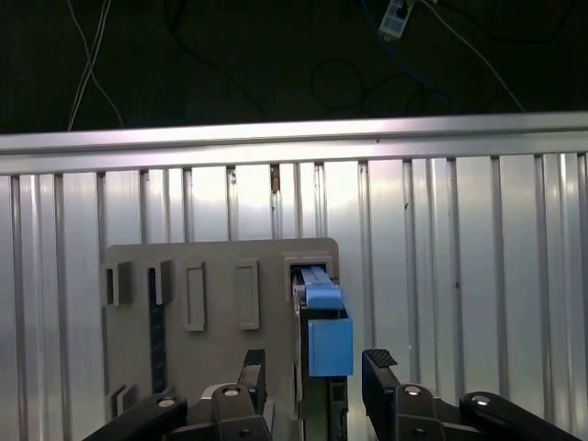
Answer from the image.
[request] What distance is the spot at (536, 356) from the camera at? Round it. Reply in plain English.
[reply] Somewhere near 13 in.
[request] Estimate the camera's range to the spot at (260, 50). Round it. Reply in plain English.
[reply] Roughly 46 in.
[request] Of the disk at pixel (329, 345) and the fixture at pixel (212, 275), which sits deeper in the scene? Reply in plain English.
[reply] The fixture is farther.
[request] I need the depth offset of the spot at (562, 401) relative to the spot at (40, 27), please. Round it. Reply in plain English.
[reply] Just about -34 in.
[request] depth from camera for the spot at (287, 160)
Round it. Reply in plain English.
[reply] It's about 13 in away.
